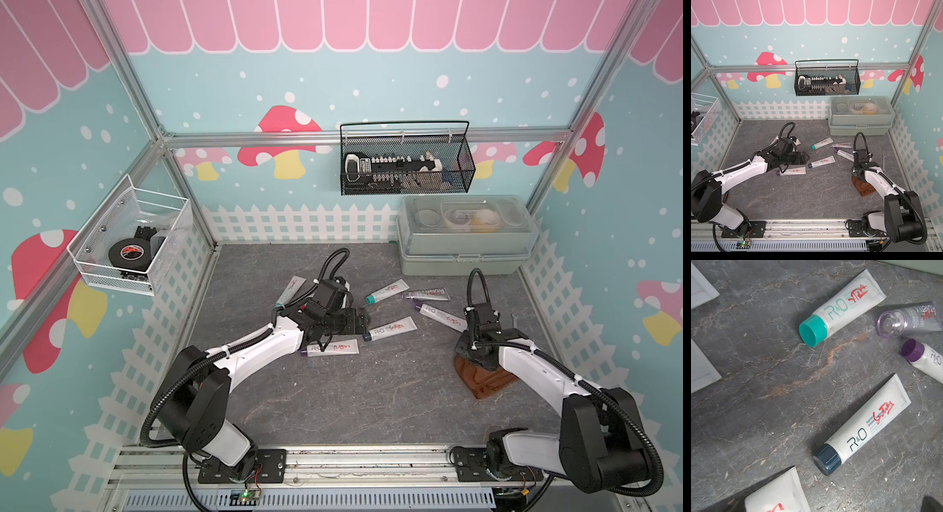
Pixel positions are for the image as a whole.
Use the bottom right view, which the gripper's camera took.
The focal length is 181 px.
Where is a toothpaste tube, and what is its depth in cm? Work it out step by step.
Position in the image: (861, 425)
Edges: (852, 415), (872, 436)
Apparent size = sqrt((872 - 852)^2 + (436 - 415)^2) = 29 px
True size ≈ 3.4 cm
Distance = focal length * true size / apparent size = 181 * 3.4 / 29 = 21.2 cm
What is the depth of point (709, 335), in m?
0.177
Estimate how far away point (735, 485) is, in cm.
17.4
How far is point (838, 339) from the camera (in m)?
0.240
